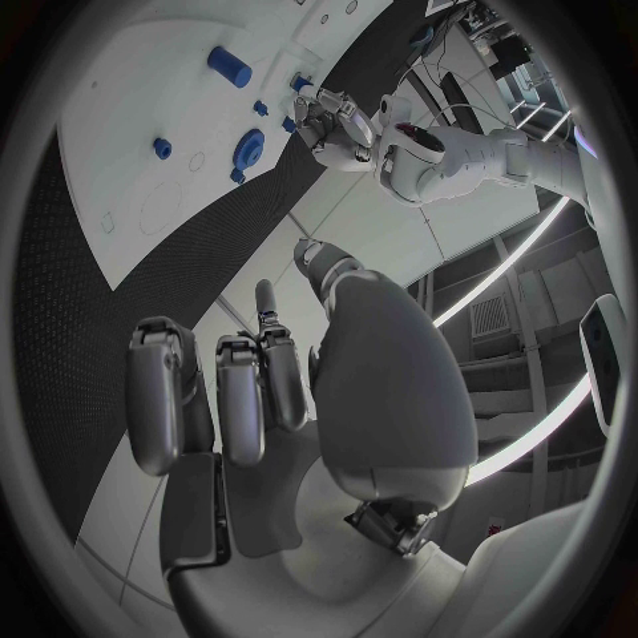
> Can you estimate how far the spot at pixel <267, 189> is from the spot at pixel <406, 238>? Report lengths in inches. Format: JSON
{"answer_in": 50.3}
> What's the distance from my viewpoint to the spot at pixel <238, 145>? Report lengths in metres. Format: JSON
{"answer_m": 0.208}
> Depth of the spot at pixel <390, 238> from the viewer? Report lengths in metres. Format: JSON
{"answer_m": 1.388}
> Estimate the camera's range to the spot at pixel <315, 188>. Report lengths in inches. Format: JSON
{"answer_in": 53.9}
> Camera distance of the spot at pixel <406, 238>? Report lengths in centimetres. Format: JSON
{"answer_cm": 134.7}
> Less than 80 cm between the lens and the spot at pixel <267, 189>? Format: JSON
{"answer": true}
